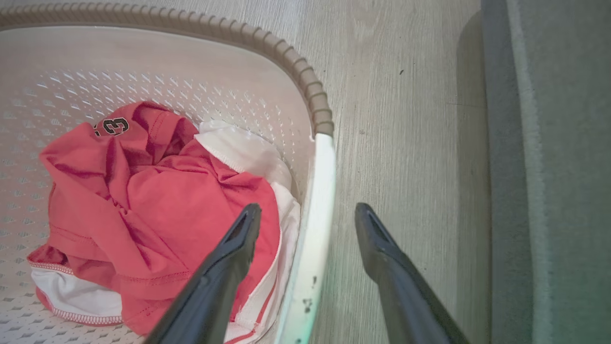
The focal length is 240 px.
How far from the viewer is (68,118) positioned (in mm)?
210

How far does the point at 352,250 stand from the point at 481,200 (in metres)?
0.160

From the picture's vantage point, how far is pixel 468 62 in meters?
0.319

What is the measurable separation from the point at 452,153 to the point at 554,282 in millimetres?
199

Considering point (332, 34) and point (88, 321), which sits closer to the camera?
point (88, 321)

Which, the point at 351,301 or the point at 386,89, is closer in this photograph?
the point at 351,301

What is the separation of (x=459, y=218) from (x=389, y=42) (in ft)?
0.846

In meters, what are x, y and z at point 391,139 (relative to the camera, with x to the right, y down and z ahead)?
(0.110, -0.039, 0.301)

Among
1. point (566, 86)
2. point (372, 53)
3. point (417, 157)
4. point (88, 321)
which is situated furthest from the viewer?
point (372, 53)

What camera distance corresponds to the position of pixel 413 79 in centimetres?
32.1

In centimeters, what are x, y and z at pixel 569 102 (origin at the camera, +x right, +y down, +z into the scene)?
(13.7, -3.5, 11.6)

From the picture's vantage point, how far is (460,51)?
326mm

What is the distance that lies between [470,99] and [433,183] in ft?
0.416

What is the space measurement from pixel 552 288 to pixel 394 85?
0.896ft

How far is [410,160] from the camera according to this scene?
291mm

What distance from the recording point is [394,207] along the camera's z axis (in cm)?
27.7

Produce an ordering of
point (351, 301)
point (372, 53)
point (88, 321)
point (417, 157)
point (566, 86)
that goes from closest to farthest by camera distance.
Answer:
point (566, 86) → point (88, 321) → point (351, 301) → point (417, 157) → point (372, 53)

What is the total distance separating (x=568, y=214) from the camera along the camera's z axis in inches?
4.27

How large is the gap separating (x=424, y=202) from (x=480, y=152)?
0.312 ft

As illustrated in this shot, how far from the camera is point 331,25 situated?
14.11 inches

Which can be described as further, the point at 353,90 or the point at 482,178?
the point at 353,90

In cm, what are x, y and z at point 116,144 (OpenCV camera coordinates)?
(-16.3, -2.2, 20.1)

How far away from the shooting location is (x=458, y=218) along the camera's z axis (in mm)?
265
